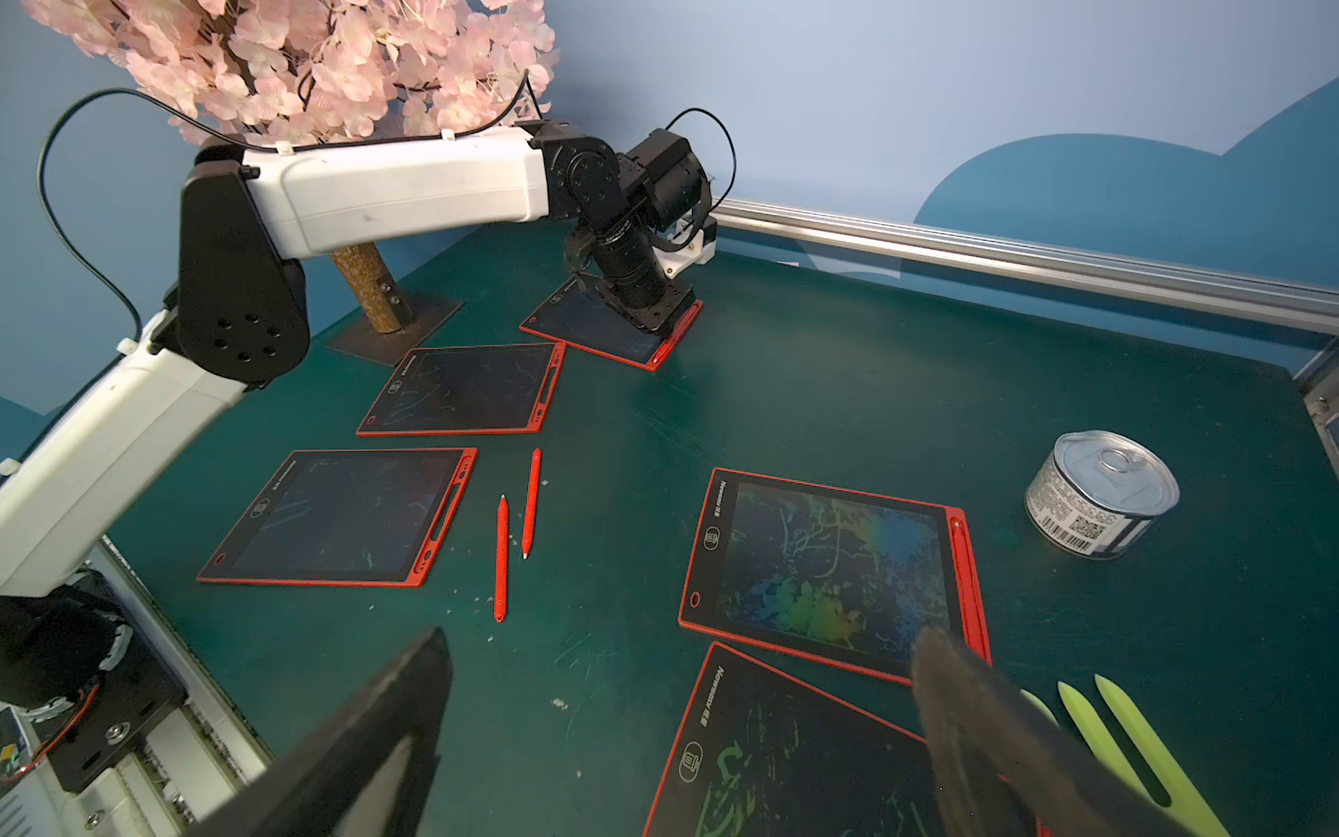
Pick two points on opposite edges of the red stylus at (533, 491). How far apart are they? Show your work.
Real span ≈ 11.5 cm
Edge pixels: (525, 559), (538, 449)
Apparent span = √((538 − 525)² + (559 − 449)²) = 111 px
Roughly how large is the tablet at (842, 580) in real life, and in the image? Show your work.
Real span ≈ 23.1 cm
Edge pixels: (692, 554), (980, 604)
Apparent span = √((980 − 692)² + (604 − 554)²) = 292 px
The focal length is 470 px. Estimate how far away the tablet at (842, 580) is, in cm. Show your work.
Distance = focal length × real span ÷ apparent span = 470 × 23.1 ÷ 292 = 37.2 cm
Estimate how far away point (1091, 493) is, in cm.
35.6
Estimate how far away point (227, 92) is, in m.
0.43
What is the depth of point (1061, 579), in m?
0.38
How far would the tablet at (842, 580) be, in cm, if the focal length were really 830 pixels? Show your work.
Distance = focal length × real span ÷ apparent span = 830 × 23.1 ÷ 292 = 65.7 cm
